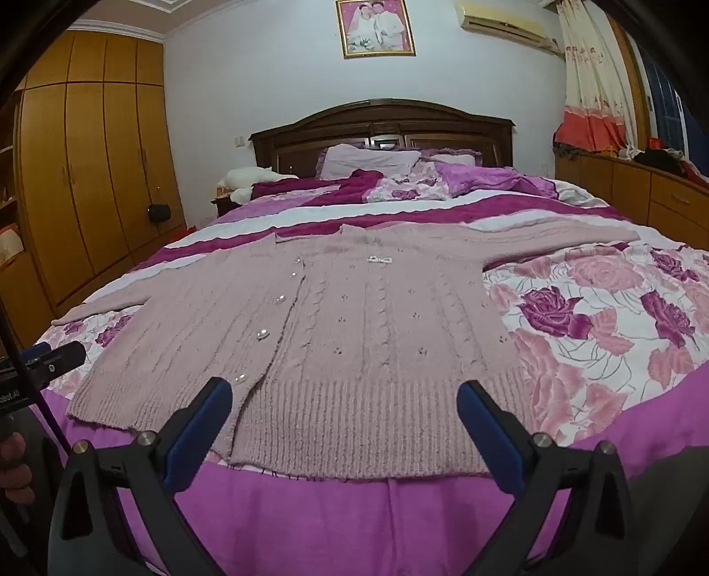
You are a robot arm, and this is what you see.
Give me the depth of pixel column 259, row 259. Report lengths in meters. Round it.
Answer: 0.45 m.
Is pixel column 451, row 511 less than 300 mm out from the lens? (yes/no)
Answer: Yes
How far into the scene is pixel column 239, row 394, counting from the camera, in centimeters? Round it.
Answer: 18 cm, roughly.
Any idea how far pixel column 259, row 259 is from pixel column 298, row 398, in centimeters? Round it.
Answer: approx 33 cm
